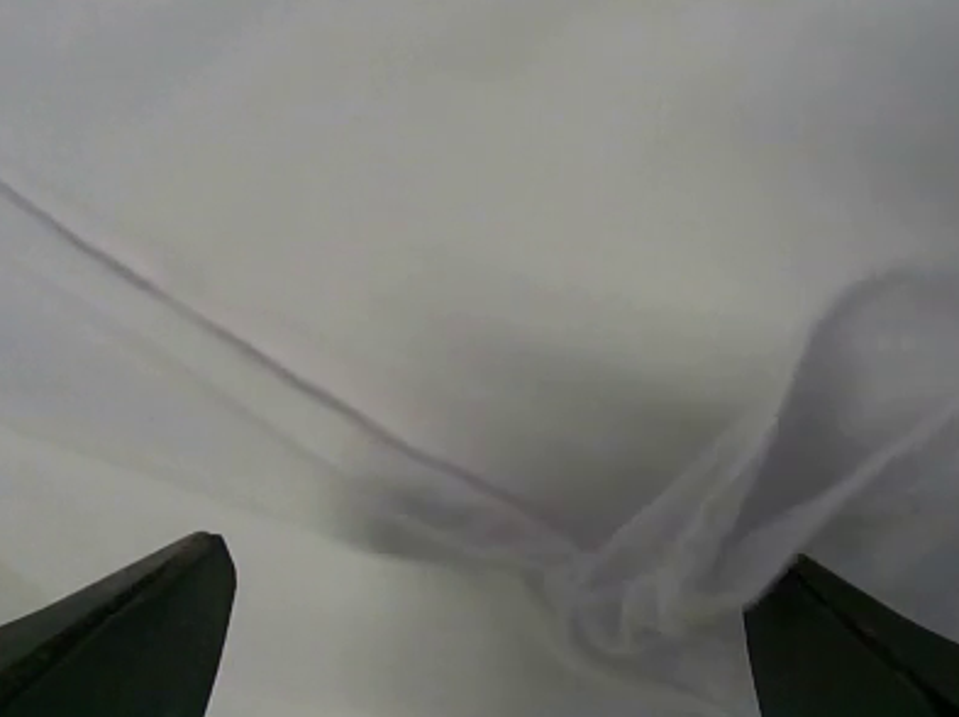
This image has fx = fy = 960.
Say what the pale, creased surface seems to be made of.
It seems to be made of a thin, soft fabric.
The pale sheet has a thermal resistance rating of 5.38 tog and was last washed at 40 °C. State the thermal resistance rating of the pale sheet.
5.38 tog
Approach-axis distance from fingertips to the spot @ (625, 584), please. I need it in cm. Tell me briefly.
Estimated 1.0 cm.
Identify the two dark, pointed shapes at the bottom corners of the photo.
They appear to be the fingers of the gripper.
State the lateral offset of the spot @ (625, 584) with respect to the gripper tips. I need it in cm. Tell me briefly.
Looks like 2.4 cm right.
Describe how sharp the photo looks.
The photo is soft and rather blurry, with little fine detail.
